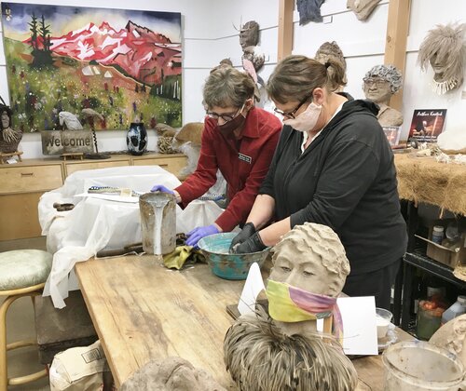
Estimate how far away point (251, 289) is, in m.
1.141
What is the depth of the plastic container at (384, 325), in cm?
106.2
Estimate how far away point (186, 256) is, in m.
1.578
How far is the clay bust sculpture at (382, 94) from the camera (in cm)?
247.5
